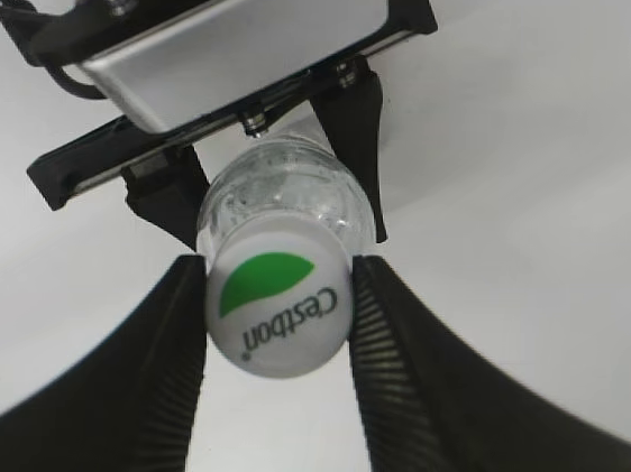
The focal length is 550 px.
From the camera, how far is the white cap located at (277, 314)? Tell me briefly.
I'd estimate 4.3 in.

